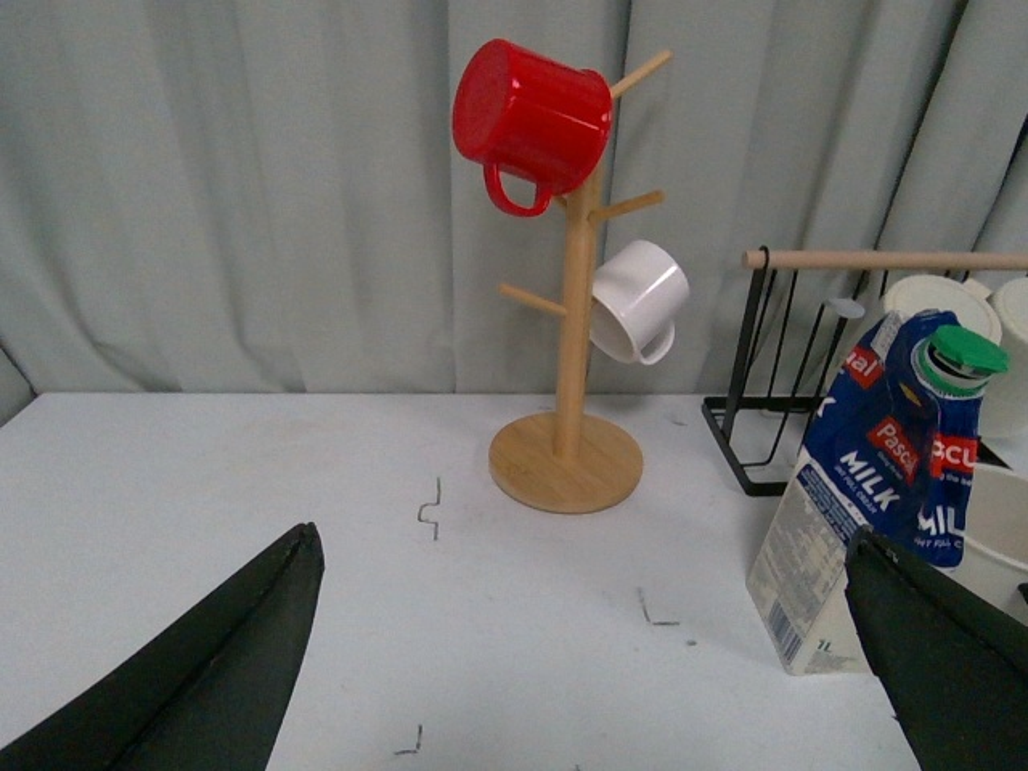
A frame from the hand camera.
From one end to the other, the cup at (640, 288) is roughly 4in.
